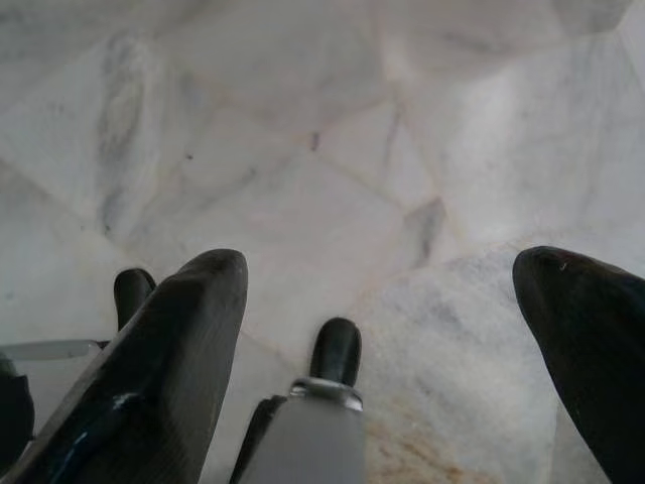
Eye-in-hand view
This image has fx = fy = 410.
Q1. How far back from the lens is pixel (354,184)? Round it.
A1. 67 centimetres

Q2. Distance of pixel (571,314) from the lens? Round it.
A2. 8 centimetres

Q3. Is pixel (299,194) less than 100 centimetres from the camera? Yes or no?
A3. yes

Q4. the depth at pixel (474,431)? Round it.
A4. 61 centimetres

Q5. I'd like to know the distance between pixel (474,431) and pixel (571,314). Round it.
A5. 63 centimetres

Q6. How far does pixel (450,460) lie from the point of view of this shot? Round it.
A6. 61 centimetres

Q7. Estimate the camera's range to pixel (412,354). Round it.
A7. 63 centimetres

